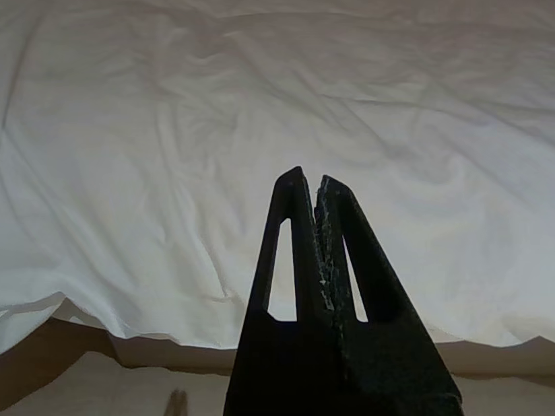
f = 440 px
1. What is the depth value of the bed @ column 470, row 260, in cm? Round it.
46 cm.
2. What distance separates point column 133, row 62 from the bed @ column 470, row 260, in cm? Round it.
46 cm.
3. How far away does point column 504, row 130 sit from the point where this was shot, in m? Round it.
0.46 m.
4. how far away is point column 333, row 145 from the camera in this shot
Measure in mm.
459 mm.
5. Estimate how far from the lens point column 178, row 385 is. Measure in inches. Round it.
33 in.
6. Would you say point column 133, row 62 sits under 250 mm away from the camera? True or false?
False.
